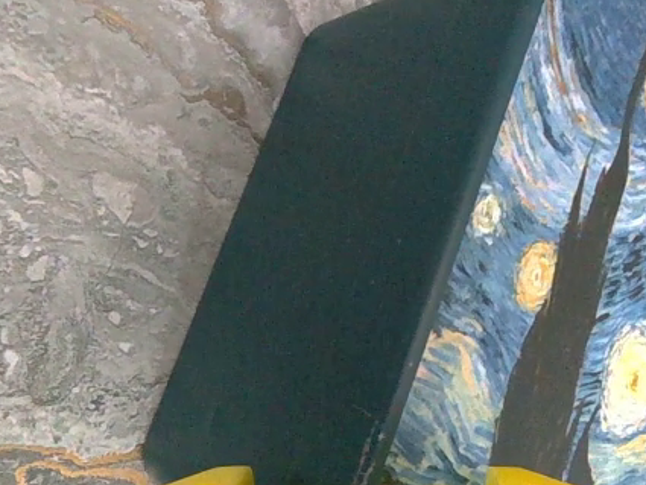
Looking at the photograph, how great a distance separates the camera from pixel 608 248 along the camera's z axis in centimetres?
10.2

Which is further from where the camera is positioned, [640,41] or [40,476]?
[40,476]

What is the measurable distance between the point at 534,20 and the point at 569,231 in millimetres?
33

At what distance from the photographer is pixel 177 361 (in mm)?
137

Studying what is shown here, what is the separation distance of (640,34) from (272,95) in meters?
0.082

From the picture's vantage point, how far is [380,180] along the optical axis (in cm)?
10.0

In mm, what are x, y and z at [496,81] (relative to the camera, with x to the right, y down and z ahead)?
(25, -23, 86)

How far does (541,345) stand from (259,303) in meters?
0.053

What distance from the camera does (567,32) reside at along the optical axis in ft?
0.300

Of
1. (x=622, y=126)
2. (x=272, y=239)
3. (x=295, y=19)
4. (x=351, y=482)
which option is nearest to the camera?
(x=351, y=482)

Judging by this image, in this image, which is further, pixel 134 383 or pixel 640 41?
pixel 134 383

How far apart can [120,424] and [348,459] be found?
0.237 ft

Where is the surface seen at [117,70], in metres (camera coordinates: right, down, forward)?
(-0.043, -0.036, 0.129)

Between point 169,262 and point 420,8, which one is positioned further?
point 169,262

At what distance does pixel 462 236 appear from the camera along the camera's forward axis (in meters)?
0.082

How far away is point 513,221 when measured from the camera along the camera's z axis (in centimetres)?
8.7

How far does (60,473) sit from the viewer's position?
126 mm

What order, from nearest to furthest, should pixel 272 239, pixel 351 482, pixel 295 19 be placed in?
pixel 351 482 → pixel 272 239 → pixel 295 19

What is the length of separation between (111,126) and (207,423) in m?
0.064

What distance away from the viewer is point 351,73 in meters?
0.123

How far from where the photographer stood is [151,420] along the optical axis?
0.136 meters

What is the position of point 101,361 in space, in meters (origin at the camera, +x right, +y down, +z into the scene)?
(-0.048, 0.026, 0.130)

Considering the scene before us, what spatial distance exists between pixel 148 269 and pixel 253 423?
0.049 metres
